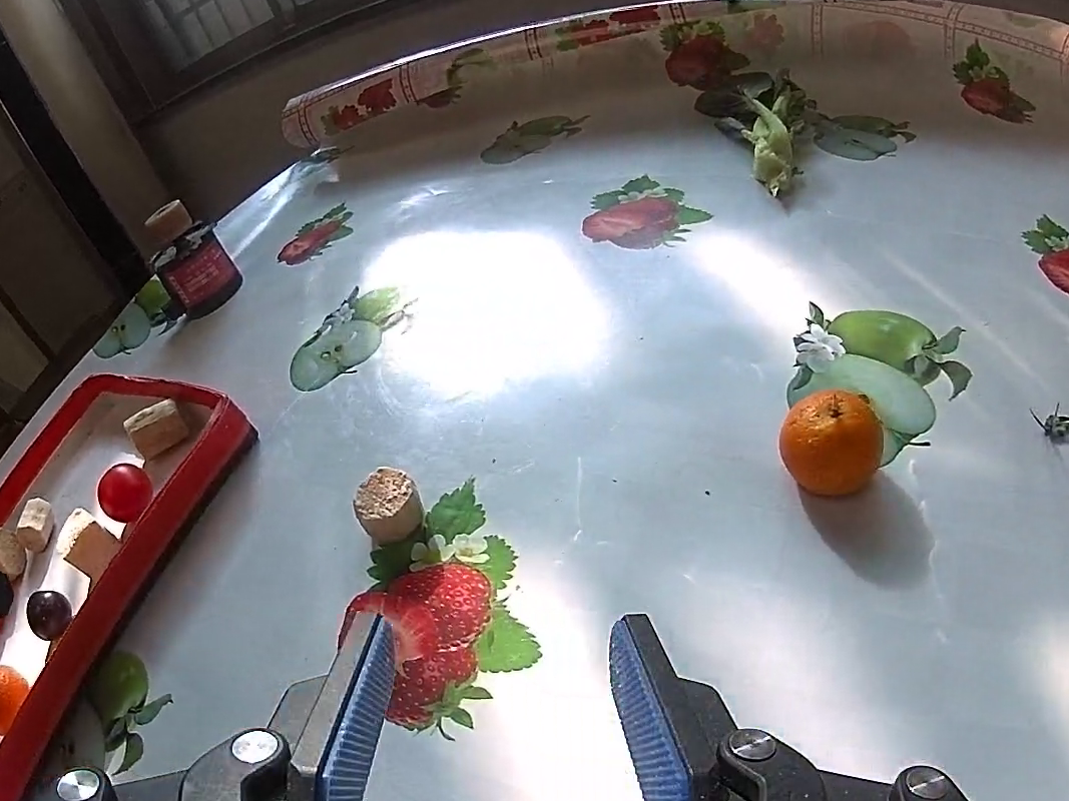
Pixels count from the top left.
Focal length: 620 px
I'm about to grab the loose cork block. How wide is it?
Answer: 1.0 in
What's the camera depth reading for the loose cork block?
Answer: Looks like 8.9 in.
